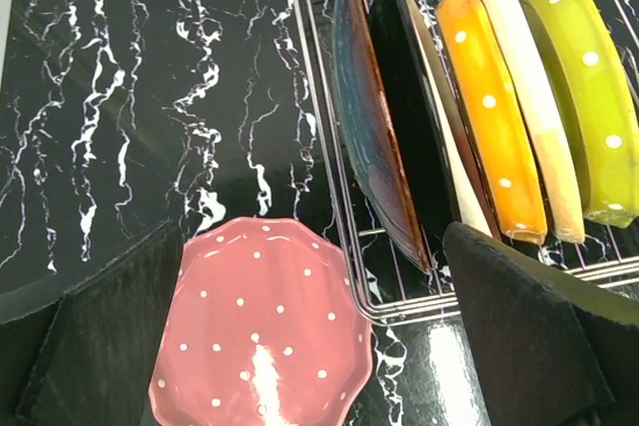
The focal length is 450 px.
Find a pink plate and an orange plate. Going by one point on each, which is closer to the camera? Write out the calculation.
Pink plate: at (263, 369), depth ≈ 37.5 cm
Orange plate: at (481, 74), depth ≈ 25.1 cm
Depths: 25.1 < 37.5
Closer: orange plate
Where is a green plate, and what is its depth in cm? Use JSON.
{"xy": [578, 50], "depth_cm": 25.1}
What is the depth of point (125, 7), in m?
0.534
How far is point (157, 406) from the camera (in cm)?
36.1
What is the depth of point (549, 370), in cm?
8.5
